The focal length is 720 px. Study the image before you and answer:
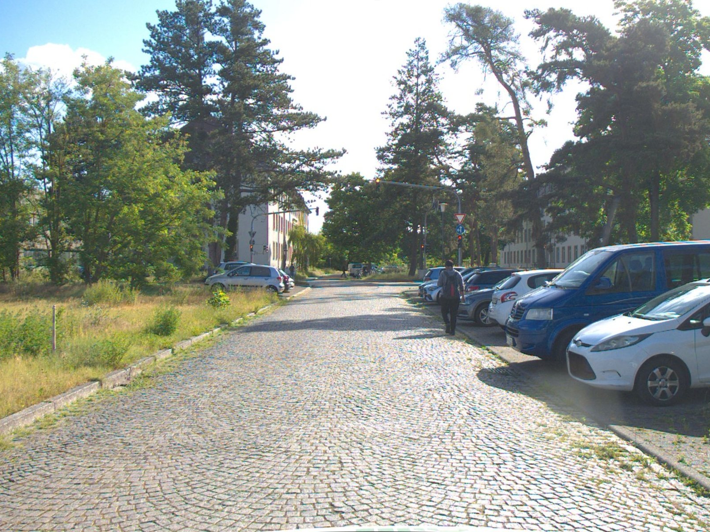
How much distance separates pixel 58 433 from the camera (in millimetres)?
7153

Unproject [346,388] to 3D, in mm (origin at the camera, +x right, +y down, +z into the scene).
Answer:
(-103, 1479, 9122)

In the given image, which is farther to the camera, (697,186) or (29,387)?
(697,186)

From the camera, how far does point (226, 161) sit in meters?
50.5

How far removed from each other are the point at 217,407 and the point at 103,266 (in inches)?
1054

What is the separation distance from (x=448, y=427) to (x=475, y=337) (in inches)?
371

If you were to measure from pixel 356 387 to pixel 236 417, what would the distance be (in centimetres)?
211

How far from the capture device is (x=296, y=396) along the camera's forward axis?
8.56 metres

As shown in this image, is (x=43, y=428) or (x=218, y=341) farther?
(x=218, y=341)

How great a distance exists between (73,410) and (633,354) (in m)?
6.60

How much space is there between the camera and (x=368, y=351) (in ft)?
42.7

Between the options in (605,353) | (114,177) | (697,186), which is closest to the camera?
(605,353)

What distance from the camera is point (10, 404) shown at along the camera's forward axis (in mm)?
7919

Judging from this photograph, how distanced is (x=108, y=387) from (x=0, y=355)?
1.46 metres

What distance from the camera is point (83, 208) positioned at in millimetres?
29919

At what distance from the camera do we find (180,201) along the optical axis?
105ft

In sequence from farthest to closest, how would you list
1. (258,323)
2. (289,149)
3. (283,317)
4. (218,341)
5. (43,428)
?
1. (289,149)
2. (283,317)
3. (258,323)
4. (218,341)
5. (43,428)

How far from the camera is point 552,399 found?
29.4 ft

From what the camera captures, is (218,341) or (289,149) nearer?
(218,341)

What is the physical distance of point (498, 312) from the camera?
16.6 meters

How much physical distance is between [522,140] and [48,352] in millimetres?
43677

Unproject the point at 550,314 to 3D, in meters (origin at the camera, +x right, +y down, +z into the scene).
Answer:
(3.02, 0.72, 10.99)

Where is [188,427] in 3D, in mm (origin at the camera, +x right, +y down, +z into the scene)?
(-1676, 1549, 7263)
